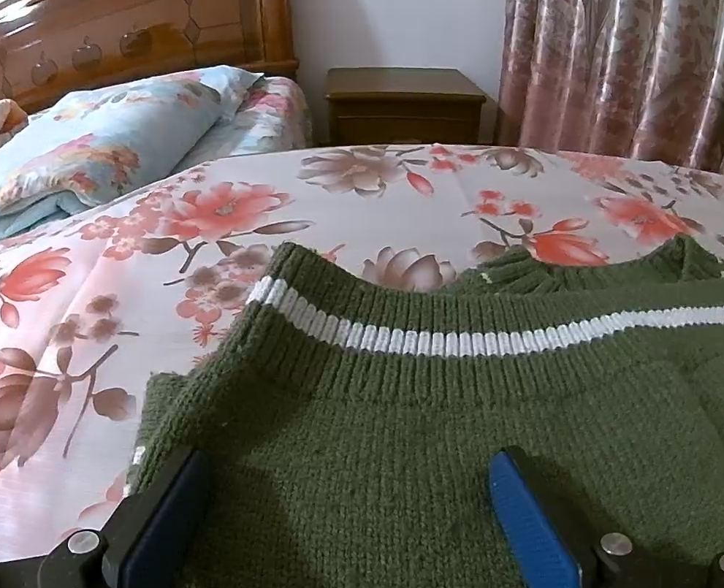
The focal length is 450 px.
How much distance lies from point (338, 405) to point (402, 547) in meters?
0.05

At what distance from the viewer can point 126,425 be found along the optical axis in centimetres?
15.4

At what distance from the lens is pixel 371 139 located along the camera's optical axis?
1.33 m

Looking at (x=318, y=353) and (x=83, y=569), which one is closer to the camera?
(x=83, y=569)

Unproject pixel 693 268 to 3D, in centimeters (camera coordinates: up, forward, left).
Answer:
(1.7, 18.8, -17.3)

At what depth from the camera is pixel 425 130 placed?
1.31m

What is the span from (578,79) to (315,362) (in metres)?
1.07

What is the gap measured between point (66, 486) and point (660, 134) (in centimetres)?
90.4

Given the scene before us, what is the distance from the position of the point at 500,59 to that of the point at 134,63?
1.31 metres

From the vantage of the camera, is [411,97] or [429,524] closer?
[429,524]

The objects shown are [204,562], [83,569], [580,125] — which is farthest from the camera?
[580,125]

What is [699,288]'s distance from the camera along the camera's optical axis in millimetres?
167

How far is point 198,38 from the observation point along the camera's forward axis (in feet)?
4.20

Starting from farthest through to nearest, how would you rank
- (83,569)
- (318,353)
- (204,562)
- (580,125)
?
(580,125) → (318,353) → (204,562) → (83,569)

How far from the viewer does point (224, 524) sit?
0.10 metres

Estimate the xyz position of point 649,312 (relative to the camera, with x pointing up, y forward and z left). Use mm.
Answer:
(-5, 155, -117)

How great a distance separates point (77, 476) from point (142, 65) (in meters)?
1.60

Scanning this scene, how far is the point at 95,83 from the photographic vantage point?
130.1cm

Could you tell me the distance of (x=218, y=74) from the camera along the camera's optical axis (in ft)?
3.69

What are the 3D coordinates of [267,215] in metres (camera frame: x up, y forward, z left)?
(0.048, 0.266, 0.057)

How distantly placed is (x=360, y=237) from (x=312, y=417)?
13.2 centimetres

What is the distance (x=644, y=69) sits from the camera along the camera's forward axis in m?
0.66

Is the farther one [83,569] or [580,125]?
[580,125]
